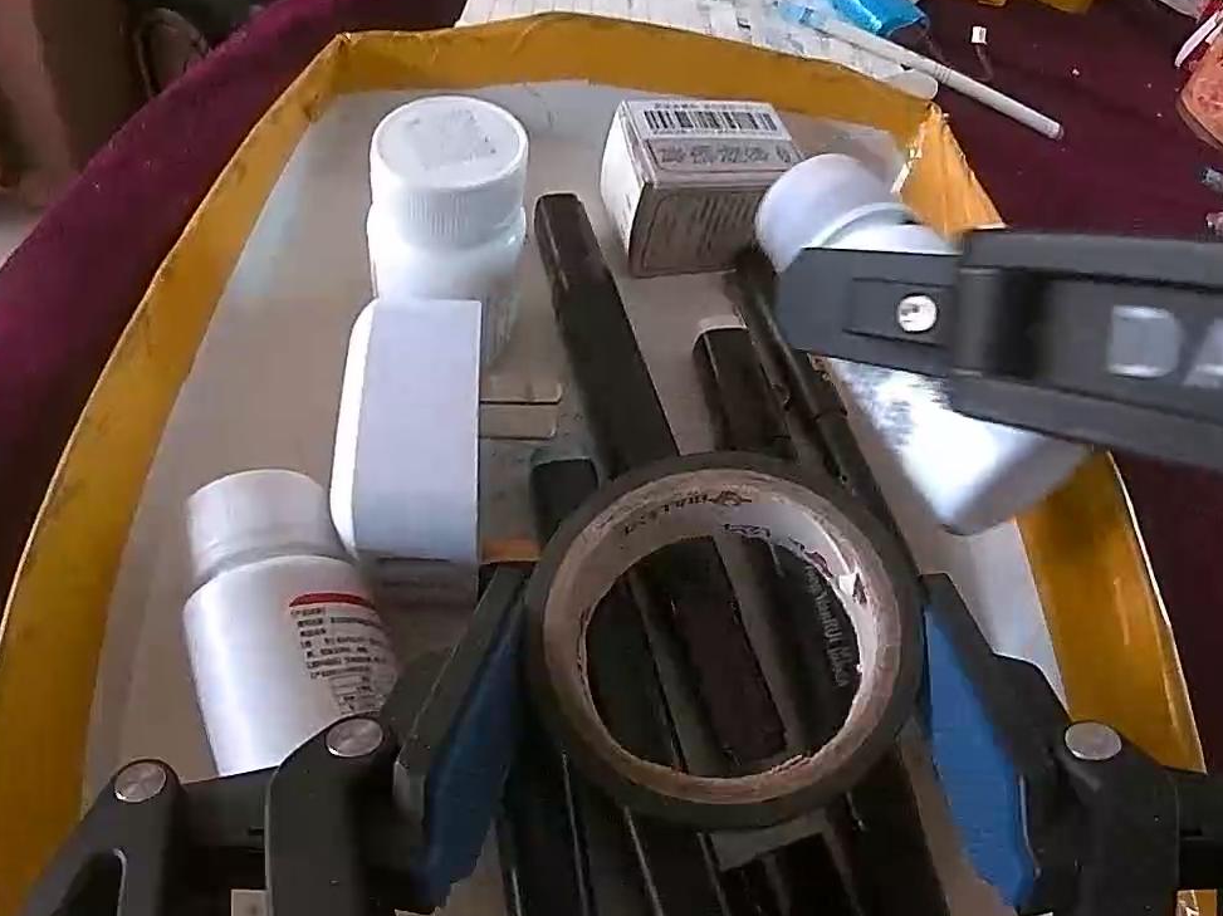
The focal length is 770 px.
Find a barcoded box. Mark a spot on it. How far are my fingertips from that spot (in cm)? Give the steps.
Where the fingertips would meet: pixel (718, 584), depth ≈ 13.1 cm
Barcoded box: pixel (701, 161), depth ≈ 18.2 cm
Forward = object depth - fingertip depth = 18.2 - 13.1 = 5.1 cm
Right of the fingertips ≈ -0.4 cm
Down from the fingertips ≈ -8.9 cm
Distance = sqrt(forward^2 + right^2 + down^2) = sqrt(5.1^2 + (-0.4)^2 + (-8.9)^2) = 10.3 cm
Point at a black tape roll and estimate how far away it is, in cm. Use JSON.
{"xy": [723, 638], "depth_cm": 13.2}
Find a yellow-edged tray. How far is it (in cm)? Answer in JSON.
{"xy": [1079, 550], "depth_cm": 14.2}
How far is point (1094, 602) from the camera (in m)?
0.135
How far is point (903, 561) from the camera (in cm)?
11.5
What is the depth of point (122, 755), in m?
0.094
